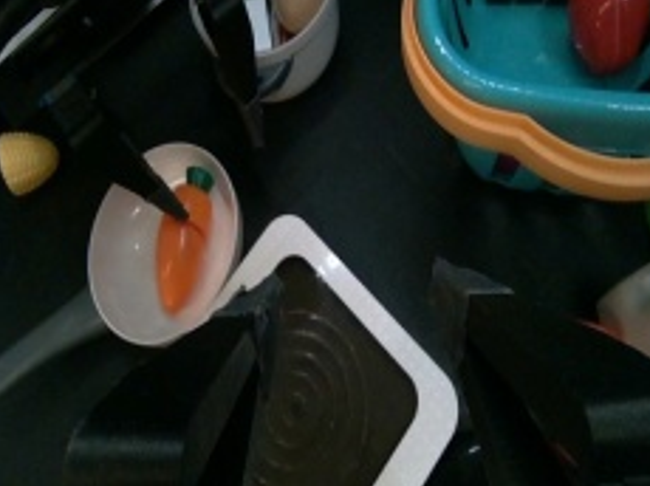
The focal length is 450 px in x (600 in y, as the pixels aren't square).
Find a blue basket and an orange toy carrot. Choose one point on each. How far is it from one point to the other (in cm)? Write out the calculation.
Blue basket: pixel (524, 60), depth ≈ 34.0 cm
Orange toy carrot: pixel (182, 247), depth ≈ 31.8 cm
Offset across the image ≈ 27.7 cm
Depth offset = 34.0 − 31.8 = 2.2 cm
Total distance = √(offset across the image² + depth offset²) = √(27.7² + 2.2²) = 27.8 cm
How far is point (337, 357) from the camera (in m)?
0.278
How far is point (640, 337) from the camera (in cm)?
23.9
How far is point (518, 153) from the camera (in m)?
0.204
